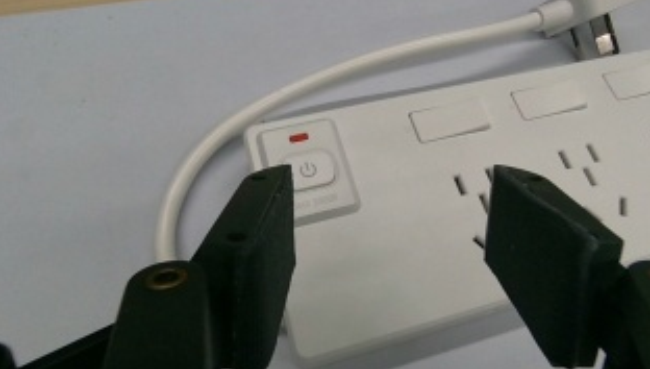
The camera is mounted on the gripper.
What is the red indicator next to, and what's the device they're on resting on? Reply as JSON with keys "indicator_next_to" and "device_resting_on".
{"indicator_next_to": "power button", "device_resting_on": "pale flat surface"}
Looking at this photo, what's the depth of the small red light near x=298, y=138? No need to be exact.
Roughly 6 inches.
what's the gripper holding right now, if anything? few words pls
nothing, jaws are empty
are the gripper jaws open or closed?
The jaws are open, with a wide gap between them.
